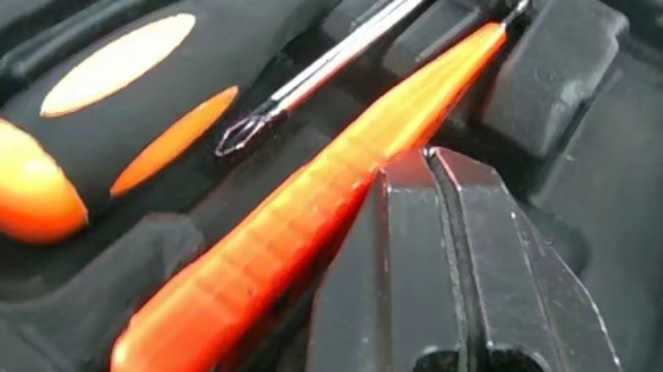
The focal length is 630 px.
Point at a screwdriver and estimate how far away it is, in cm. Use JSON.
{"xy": [111, 114], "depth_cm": 9.8}
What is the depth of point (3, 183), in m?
0.090
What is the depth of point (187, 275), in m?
0.089
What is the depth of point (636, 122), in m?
0.148
